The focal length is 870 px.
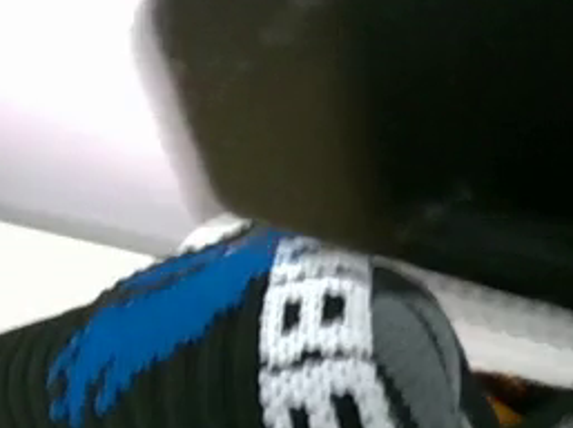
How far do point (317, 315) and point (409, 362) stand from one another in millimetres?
12

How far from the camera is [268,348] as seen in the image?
9.5 cm

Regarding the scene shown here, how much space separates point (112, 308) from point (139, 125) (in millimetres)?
470

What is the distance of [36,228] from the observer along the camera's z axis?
1.802 feet

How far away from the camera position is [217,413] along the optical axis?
0.094 m

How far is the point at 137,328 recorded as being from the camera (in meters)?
0.110

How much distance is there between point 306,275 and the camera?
0.105 metres

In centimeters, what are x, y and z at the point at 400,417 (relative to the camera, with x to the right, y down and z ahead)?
(1.2, 2.1, 9.0)

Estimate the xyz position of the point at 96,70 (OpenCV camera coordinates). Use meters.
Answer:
(-0.112, -0.085, 0.556)

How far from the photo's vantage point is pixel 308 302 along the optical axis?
0.328ft

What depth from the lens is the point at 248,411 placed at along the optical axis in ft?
0.300

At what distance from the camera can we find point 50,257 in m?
0.527

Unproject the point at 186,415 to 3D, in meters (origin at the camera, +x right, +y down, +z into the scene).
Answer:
(-0.011, 0.022, 0.096)

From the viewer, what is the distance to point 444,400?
0.330 feet
